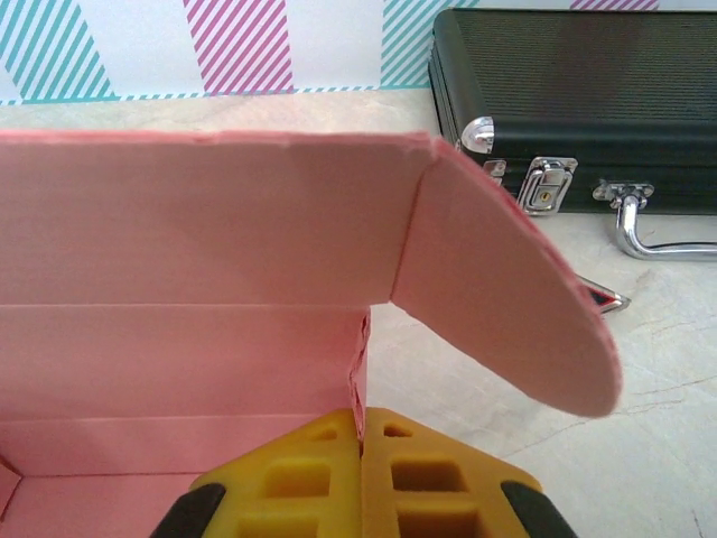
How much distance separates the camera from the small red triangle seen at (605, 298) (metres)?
0.239 m.
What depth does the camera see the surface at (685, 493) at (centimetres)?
18.2 cm.
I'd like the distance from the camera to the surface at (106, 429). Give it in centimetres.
14.4 cm.
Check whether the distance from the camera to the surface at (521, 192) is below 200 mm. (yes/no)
No.
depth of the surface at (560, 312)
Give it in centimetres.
6.4 cm.
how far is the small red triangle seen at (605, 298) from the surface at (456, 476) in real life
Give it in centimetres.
21.1 cm.
